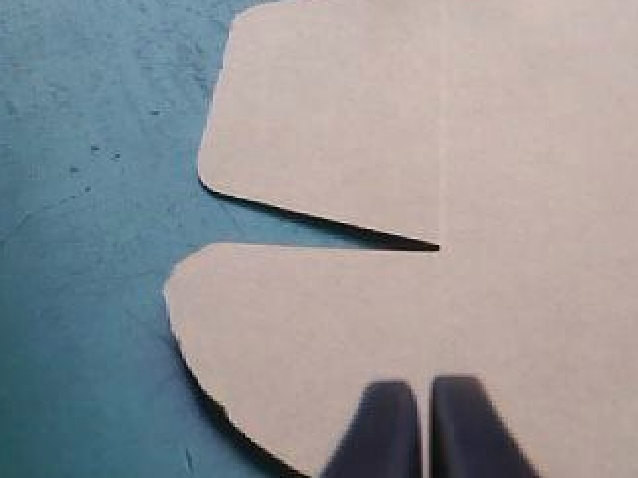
Give me the depth of the point at column 522, row 475. Give it in millimetres. Answer in a sentence.
The point at column 522, row 475 has a depth from the camera of 92 mm.
Can you see whether the point at column 354, row 390 or the point at column 376, row 113 is farther from the camera? Answer in a sentence.
Of the point at column 354, row 390 and the point at column 376, row 113, the camera is farther from the point at column 376, row 113.
The point at column 95, row 54 or the point at column 447, row 218, which one's closer? Answer in a sentence.
Out of the point at column 447, row 218 and the point at column 95, row 54, closest to the camera is the point at column 447, row 218.
Give the depth of the point at column 301, row 431 relative to the camera. Give it in millimetres. Answer in a sentence.
The camera sees the point at column 301, row 431 at a depth of 317 mm.
What's the camera depth reading for the point at column 121, row 463, in millimetres? Answer in a sentence.
The depth of the point at column 121, row 463 is 315 mm.
How far is the point at column 95, row 54 away from the point at column 376, row 113, in millimetres? Answer in a sentence.
A straight line from the point at column 95, row 54 to the point at column 376, row 113 would be 133 mm long.
Give an estimate of the distance between the point at column 121, row 463 and the point at column 301, row 431. Give it in millimetres. Answer in a sentence.
Measured in 3D, the distance from the point at column 121, row 463 to the point at column 301, row 431 is 56 mm.
